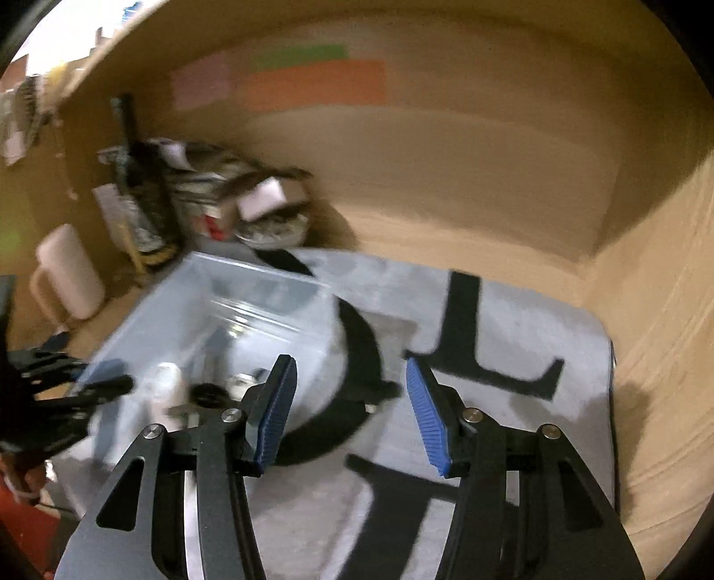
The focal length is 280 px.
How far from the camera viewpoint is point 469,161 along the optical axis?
288 millimetres

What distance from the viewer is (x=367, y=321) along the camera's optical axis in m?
0.29

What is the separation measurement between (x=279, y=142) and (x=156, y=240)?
0.736 ft

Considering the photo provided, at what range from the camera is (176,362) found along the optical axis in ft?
0.81

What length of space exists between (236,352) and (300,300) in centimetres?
9.1

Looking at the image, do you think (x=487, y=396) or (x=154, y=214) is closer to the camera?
(x=487, y=396)

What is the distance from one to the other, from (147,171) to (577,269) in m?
0.60

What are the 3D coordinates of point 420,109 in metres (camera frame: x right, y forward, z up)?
(0.084, 0.265, 0.223)

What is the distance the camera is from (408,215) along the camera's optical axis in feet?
1.20

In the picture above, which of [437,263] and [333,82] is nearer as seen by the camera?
[333,82]

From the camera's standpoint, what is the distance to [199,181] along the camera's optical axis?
1.014 feet

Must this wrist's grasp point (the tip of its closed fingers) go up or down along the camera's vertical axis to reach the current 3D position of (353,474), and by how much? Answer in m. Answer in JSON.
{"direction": "down", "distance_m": 0.097}

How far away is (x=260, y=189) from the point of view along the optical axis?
33.2 centimetres

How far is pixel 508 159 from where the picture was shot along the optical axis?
0.869ft

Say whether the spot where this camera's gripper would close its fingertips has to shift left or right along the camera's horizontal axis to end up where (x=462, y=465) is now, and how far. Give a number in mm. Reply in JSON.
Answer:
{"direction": "right", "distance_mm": 30}

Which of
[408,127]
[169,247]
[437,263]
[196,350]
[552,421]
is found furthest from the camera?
[437,263]

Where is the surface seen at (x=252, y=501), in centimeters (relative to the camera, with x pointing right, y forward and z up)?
(-7.4, 15.5, -15.5)

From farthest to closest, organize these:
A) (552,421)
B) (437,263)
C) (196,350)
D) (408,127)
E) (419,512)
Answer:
(437,263) → (408,127) → (196,350) → (552,421) → (419,512)

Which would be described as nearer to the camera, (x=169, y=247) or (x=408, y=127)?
(x=408, y=127)

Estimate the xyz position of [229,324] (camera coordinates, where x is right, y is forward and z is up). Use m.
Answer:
(-0.135, 0.287, -0.032)

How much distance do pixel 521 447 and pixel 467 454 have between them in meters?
0.02

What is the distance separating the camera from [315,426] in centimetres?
20.6

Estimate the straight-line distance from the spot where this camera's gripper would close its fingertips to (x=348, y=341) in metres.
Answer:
0.14

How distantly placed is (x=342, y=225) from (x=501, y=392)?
0.32 m

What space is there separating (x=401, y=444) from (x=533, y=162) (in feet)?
1.12

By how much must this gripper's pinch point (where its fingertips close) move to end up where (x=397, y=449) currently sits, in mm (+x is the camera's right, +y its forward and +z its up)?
(36, 60, -84)

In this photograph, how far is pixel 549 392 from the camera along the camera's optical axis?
20.8 cm
